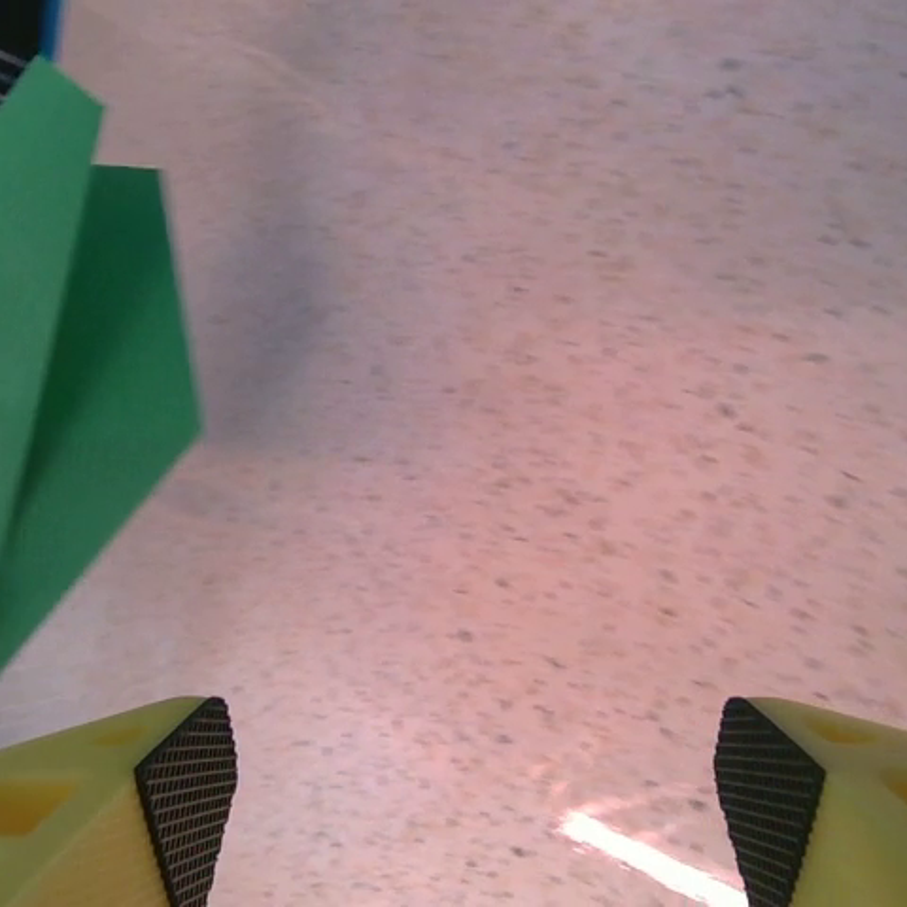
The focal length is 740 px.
Right now, the green paper sheet @ (27, 397) is 19.7 cm from the gripper tips.
